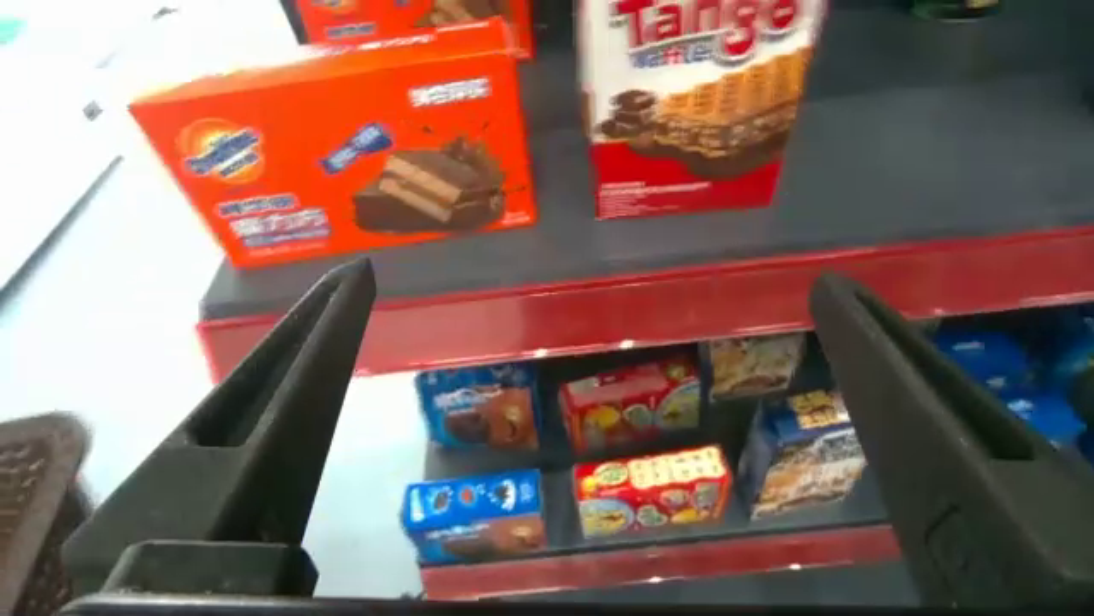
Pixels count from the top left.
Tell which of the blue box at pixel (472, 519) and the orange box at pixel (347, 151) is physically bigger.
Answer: the orange box
